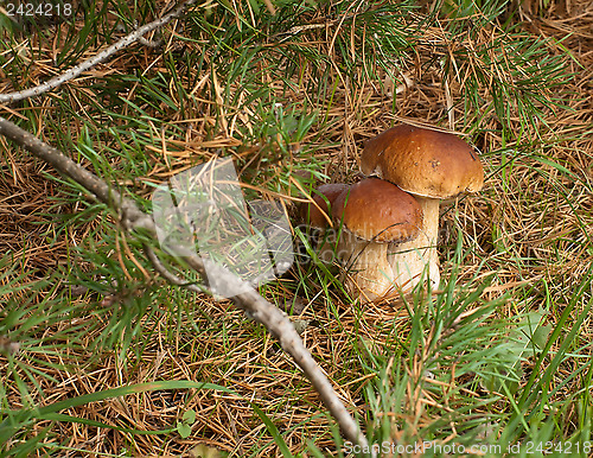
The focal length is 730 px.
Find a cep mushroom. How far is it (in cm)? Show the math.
Position in the image: (423, 180)
Endpoints: (416, 127), (437, 285)
Span in the image = √((437 - 416)² + (285 - 127)²) = 159 px
Real span ≈ 11.4 cm
Depth = focal length · real span / span in the image = 730 · 11.4 / 159 = 52.3 cm
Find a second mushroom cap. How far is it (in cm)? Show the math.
Position in the image: (378, 211)
Endpoints: (335, 201), (421, 222)
Span in the image = √((421 - 335)² + (222 - 201)²) = 89 px
Real span ≈ 6.3 cm
Depth = focal length · real span / span in the image = 730 · 6.3 / 89 = 51.7 cm
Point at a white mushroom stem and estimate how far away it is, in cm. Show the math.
Position in the image: (418, 250)
Endpoints: (405, 292), (434, 199)
Span in the image = √((434 - 405)² + (292 - 199)²) = 97 px
Real span ≈ 7.4 cm
Depth = focal length · real span / span in the image = 730 · 7.4 / 97 = 55.7 cm
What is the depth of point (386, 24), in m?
0.466
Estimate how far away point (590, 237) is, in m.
0.575
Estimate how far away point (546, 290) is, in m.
0.521
